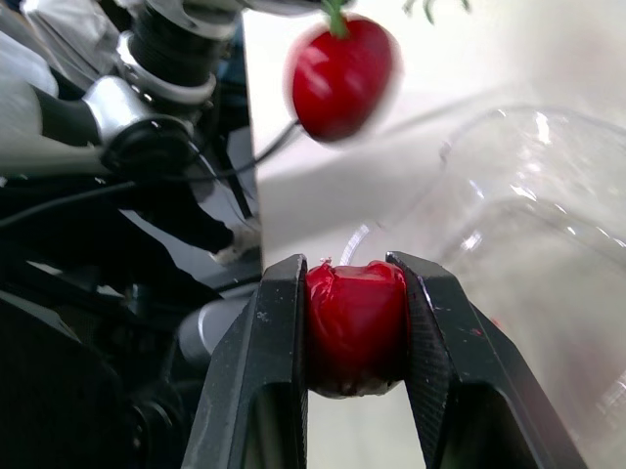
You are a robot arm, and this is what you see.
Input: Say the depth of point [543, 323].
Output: Around 8.9 inches.
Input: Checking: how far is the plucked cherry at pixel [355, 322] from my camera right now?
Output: Around 2.9 inches.
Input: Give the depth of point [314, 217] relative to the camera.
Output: Around 13.2 inches.
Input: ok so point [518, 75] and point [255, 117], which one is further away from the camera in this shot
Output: Point [255, 117].
